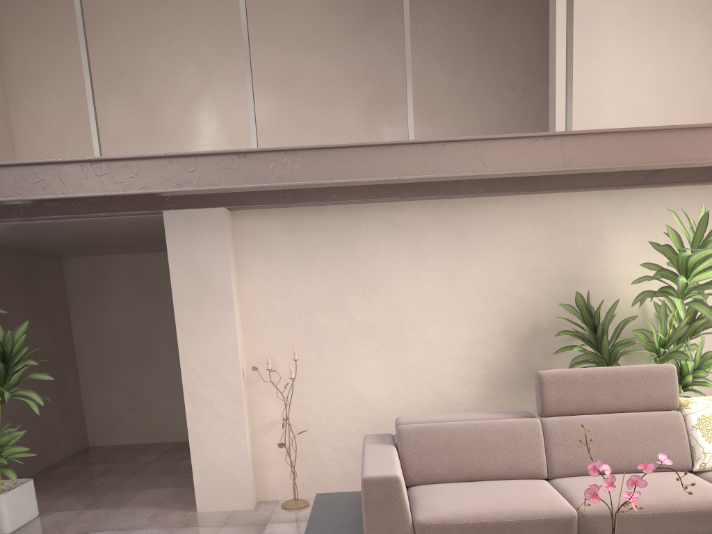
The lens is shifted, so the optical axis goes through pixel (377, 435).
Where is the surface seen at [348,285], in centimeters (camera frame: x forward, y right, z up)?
(431, -20, 103)

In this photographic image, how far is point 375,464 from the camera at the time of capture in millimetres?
3091

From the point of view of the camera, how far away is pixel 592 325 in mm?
4013

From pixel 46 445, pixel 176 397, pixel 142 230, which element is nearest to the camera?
pixel 142 230

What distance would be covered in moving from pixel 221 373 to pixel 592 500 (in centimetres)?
291

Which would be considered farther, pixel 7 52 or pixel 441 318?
pixel 7 52

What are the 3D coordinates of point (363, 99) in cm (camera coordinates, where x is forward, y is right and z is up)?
(575, -13, 306)

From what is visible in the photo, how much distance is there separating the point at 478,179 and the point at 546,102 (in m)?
2.27

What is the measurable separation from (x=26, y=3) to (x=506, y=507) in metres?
6.16

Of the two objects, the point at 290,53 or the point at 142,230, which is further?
the point at 290,53

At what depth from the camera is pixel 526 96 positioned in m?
5.75

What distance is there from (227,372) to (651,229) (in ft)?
9.91

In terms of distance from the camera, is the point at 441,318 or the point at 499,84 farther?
the point at 499,84

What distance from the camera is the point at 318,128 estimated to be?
5.80 meters

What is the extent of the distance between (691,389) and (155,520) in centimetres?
360

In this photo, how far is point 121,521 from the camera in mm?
4330

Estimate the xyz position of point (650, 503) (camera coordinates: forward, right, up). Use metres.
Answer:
(2.95, 1.28, -0.32)

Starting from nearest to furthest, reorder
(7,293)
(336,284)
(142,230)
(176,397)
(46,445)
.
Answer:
1. (336,284)
2. (142,230)
3. (7,293)
4. (46,445)
5. (176,397)

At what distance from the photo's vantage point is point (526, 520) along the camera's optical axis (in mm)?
2921

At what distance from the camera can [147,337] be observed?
6753 mm

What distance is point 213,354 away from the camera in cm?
422

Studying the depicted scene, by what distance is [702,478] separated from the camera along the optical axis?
335cm

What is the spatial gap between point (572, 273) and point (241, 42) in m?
3.77
